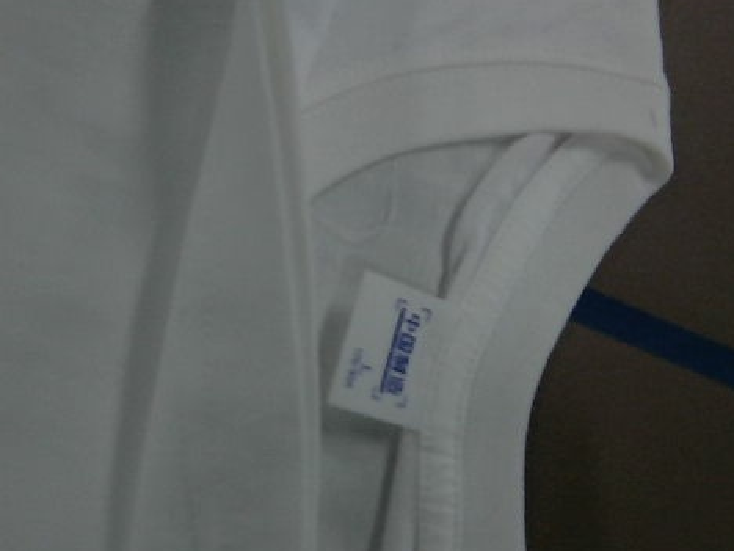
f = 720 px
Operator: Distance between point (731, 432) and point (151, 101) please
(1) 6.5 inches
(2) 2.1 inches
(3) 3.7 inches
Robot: 1
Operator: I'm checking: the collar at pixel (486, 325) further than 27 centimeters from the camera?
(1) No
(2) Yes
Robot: 1
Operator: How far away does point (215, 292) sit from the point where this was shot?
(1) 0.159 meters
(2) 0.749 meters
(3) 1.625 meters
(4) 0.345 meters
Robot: 1
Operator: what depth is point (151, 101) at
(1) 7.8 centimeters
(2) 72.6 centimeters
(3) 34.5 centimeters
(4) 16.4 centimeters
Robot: 4
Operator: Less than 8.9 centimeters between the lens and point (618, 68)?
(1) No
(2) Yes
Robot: 1
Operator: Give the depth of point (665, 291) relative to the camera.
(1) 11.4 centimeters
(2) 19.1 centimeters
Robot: 2
